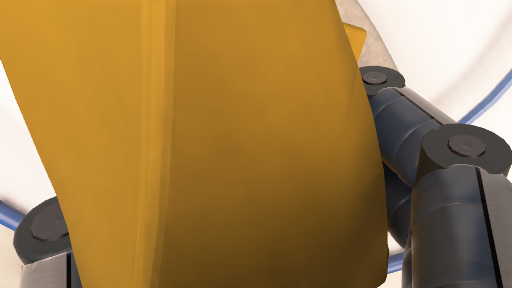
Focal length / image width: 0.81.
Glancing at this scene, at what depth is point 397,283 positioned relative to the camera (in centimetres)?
35.4

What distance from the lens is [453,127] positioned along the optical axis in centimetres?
7.8

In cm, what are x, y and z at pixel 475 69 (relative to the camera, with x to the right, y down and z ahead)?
(11.8, -4.0, 22.5)

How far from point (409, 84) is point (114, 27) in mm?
215

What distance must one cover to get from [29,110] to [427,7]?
0.197 m

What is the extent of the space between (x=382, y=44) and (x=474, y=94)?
9.8 cm

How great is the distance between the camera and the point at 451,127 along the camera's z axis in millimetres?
78

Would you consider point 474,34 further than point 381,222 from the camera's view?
Yes

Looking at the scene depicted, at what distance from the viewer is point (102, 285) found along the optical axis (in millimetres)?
53

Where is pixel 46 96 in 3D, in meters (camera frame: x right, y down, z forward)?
(-0.024, -0.005, 0.048)

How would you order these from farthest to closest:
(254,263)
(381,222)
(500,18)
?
(500,18) → (381,222) → (254,263)

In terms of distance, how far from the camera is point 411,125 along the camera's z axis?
81 mm

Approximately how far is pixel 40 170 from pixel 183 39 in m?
0.233

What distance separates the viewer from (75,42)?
0.135 ft

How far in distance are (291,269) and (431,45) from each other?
189mm

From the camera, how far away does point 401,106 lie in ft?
0.280

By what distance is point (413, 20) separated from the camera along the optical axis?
0.206 m

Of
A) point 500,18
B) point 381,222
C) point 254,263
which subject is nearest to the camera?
point 254,263

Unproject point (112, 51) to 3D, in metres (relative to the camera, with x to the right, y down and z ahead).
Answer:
(-0.013, -0.008, 0.038)

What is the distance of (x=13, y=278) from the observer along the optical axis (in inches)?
12.69

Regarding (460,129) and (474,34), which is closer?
(460,129)
